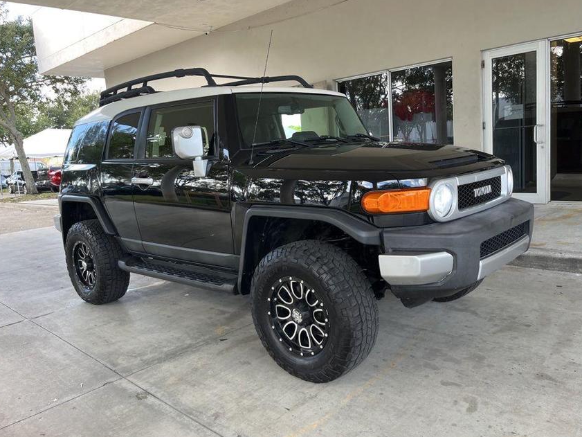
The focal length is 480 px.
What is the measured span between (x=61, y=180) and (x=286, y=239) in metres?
2.98

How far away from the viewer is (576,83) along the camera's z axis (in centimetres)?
812

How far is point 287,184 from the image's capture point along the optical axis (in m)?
3.05

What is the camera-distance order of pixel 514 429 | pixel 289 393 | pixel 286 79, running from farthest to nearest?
pixel 286 79 → pixel 289 393 → pixel 514 429

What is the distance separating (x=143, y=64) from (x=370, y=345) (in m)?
14.9

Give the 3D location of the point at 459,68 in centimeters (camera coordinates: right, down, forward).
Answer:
(289, -257, 832)

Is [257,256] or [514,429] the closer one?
[514,429]

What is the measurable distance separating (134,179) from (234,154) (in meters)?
1.16

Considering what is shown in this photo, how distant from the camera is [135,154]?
4220 millimetres

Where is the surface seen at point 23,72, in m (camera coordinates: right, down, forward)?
(-11.89, -6.48, 21.00)

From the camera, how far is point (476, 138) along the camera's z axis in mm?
8341

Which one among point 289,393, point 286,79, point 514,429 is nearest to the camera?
point 514,429

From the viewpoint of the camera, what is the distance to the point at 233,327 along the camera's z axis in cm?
406

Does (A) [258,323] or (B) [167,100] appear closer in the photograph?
(A) [258,323]

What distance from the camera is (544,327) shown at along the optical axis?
3.70 m

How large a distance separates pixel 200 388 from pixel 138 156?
2.12 m

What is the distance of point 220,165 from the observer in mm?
3500

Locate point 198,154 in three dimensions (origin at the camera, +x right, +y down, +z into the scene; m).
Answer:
(-0.65, -0.45, 3.36)

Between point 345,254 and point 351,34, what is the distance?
775 cm

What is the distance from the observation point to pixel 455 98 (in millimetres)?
8517

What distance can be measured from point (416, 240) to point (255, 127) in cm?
158

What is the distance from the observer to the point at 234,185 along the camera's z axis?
3.38m

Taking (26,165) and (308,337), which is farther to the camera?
(26,165)
